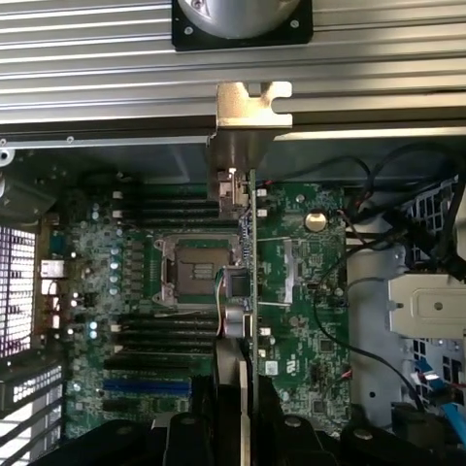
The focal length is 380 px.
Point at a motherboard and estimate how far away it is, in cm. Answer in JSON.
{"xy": [146, 249], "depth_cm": 40.1}
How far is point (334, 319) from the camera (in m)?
0.374
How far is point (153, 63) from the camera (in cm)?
44.7
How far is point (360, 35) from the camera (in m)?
0.421
